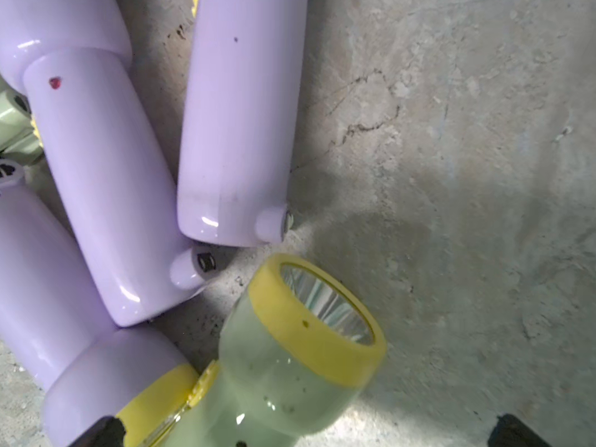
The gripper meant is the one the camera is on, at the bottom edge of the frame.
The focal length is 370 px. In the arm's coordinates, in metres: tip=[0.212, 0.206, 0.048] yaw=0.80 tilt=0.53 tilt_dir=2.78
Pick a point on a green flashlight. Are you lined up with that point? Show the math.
Green flashlight: at (302, 343)
Where the gripper would land: (303, 433)
Error right in the image ≈ 0.000 m
Error up in the image ≈ 0.023 m
Image right, in the arm's axes = (cos(yaw), sin(yaw)) = (cos(0.80), sin(0.80)) = (0.697, 0.717)
Image up, in the arm's axes = (-sin(yaw), cos(yaw)) = (-0.717, 0.697)
Move = error right × image right + error up × image up = 0.000 × (0.697, 0.717) + 0.023 × (-0.717, 0.697) = (-0.016, 0.016) m
Target = tip + move = (0.212, 0.206) + (-0.016, 0.016) = (0.196, 0.222) m
Distance to move = √((-0.016)² + 0.016²) = 0.023 m
Lined up (within 0.02 m)? 0.023 ≥ 0.02, so no
